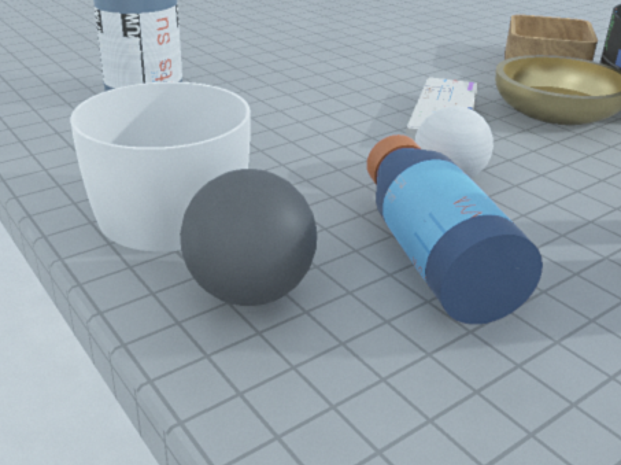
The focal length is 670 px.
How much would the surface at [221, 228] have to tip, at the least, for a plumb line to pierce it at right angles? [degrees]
52 degrees

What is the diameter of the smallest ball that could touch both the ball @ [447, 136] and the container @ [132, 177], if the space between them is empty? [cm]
9.8 centimetres

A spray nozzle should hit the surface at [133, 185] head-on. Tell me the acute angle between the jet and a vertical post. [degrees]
87 degrees

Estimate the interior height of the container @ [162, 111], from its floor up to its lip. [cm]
5.3 centimetres

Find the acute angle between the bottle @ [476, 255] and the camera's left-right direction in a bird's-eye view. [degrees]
76 degrees

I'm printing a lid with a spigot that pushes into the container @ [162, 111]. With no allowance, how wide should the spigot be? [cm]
8.2 centimetres

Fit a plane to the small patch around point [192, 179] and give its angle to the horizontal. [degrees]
87 degrees

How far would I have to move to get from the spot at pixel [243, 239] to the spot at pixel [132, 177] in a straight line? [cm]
7.2 centimetres

